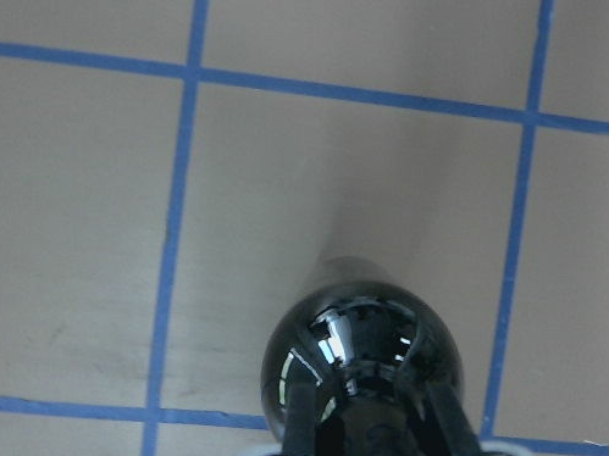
**Question:** Tell me how far into the scene the spot at x=571, y=452 sits, measured from the camera.
a) 197 mm
b) 418 mm
**Answer:** b

**Question:** How far is the spot at x=515, y=7 to the spot at x=431, y=90?
a) 85 mm
b) 59 mm
**Answer:** a

**Question:** camera to the spot at x=515, y=7 distance pls
a) 636 mm
b) 241 mm
c) 391 mm
d) 148 mm
**Answer:** c

